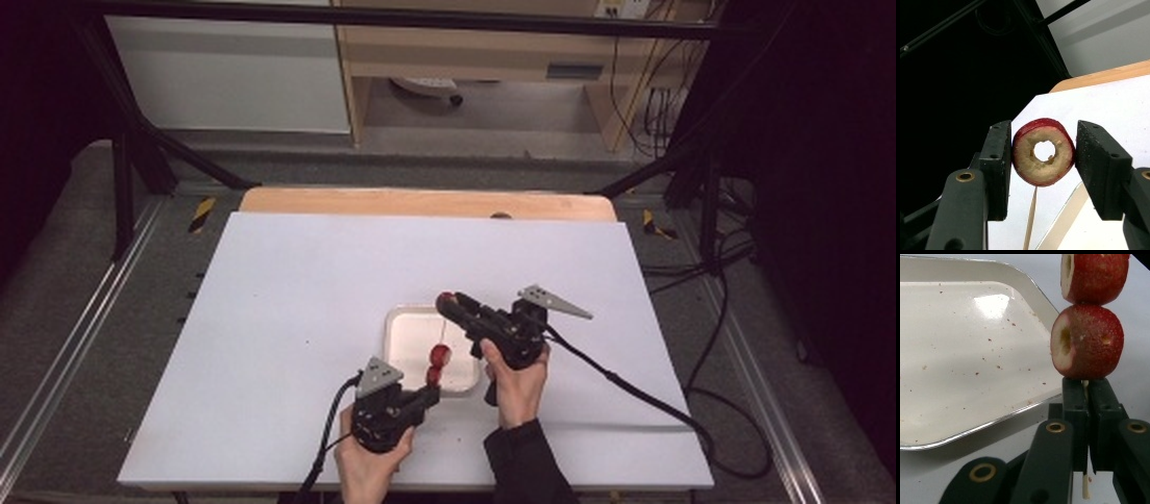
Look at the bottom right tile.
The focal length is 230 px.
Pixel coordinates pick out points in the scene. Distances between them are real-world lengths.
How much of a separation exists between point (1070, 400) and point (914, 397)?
97 mm

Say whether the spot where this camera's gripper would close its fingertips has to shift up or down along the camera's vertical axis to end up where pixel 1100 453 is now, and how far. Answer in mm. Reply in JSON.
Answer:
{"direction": "down", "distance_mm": 17}

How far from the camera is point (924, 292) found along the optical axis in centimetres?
19.1

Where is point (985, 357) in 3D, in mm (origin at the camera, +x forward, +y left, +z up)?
(168, 27, 15)

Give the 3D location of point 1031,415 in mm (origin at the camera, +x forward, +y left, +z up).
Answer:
(153, -5, -25)

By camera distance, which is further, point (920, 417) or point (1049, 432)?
point (920, 417)

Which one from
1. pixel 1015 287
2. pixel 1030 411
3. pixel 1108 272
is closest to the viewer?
pixel 1108 272

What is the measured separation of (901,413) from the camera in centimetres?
13.1

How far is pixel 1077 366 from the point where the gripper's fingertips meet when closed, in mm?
31

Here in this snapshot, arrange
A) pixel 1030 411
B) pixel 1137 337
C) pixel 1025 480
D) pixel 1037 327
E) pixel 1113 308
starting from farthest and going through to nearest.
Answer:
1. pixel 1113 308
2. pixel 1137 337
3. pixel 1037 327
4. pixel 1030 411
5. pixel 1025 480

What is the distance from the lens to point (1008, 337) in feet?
0.610

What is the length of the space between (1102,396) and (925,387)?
0.107 metres

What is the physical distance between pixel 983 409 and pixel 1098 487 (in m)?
0.086

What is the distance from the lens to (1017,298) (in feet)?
0.728

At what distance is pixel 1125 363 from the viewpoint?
0.706 ft

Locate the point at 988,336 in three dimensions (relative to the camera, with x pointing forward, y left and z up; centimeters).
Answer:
(18.0, 2.7, 3.2)

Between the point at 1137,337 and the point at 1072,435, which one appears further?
the point at 1137,337

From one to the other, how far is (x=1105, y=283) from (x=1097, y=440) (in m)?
0.056

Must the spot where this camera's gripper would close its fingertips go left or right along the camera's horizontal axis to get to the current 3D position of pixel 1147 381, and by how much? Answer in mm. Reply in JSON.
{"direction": "right", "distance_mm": 93}

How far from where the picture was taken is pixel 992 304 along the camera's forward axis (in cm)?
20.5

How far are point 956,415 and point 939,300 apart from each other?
102mm

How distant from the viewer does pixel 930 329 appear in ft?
0.557

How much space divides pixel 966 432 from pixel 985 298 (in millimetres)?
133

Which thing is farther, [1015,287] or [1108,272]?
[1015,287]

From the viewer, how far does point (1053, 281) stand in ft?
0.884

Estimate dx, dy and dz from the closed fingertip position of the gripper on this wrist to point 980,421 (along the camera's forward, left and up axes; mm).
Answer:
(28, 52, -17)

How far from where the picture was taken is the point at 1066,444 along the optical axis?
6.1cm
